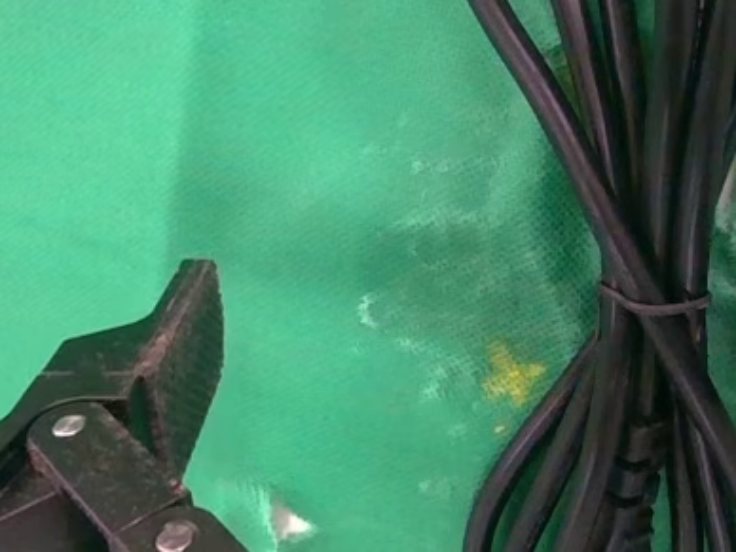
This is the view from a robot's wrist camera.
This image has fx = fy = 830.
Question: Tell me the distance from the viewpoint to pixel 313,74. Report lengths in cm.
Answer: 17.0

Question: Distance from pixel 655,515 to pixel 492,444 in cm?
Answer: 3.6

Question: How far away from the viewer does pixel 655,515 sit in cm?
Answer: 16.6

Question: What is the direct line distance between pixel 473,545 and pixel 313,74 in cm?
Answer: 10.5

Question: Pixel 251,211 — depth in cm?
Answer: 18.4

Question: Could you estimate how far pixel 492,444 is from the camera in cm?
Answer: 17.9

